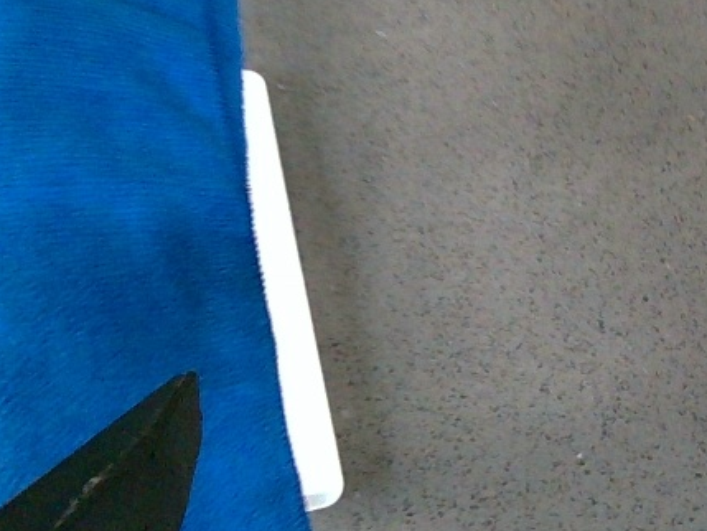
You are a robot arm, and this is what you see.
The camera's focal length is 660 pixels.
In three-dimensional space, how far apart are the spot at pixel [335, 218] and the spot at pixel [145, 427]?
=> Approx. 29.4 cm.
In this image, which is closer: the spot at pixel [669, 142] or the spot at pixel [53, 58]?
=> The spot at pixel [53, 58].
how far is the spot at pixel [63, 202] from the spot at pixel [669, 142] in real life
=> Approx. 33.9 cm.
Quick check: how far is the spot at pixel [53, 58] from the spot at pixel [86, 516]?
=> Approx. 18.6 cm.
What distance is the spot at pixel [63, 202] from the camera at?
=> Approx. 20.4 cm.
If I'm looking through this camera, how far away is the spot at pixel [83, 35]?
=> Approx. 22.6 cm.
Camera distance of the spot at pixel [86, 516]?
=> Approx. 7.2 cm.
